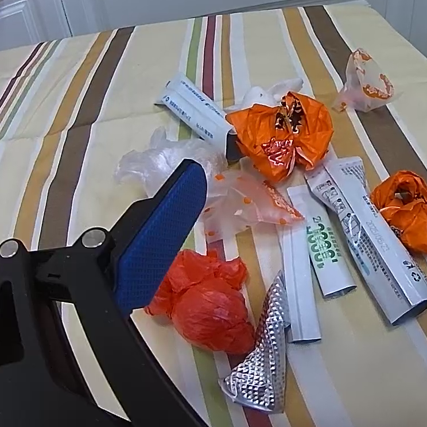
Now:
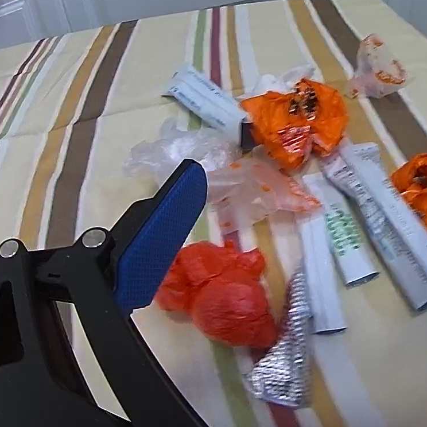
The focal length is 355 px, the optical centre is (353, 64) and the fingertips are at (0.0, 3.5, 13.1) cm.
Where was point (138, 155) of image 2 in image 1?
[127, 165]
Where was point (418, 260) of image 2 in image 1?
[393, 276]
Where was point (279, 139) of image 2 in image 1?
[264, 152]
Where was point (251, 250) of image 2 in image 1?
[233, 259]
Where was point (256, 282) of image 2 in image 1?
[236, 290]
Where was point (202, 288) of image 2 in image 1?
[183, 295]
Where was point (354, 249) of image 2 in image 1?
[333, 263]
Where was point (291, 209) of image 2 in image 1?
[273, 221]
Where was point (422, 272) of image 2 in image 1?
[398, 288]
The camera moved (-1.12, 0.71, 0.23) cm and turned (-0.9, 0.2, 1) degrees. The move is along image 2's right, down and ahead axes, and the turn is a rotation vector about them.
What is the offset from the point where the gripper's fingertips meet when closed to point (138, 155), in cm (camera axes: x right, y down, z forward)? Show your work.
In image 1: (127, 165)
Lens distortion: too large to triangulate
Depth by eye ≈ 18.1 cm
Right of the camera ≈ -13.1 cm
Down from the camera ≈ 5.5 cm
Offset = (right, down, depth) - fingertips = (-13.1, 5.5, 18.1) - (0.0, 3.5, 13.1) = (-13.1, 2.0, 5.0) cm
Between the fingers? no
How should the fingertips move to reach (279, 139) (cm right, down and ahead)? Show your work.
In image 1: (264, 152)
Lens distortion: too large to triangulate
Depth by eye ≈ 21.8 cm
Right of the camera ≈ -4.7 cm
Down from the camera ≈ 4.7 cm
Offset = (right, down, depth) - fingertips = (-4.7, 4.7, 21.8) - (0.0, 3.5, 13.1) = (-4.7, 1.2, 8.7) cm
Between the fingers? no
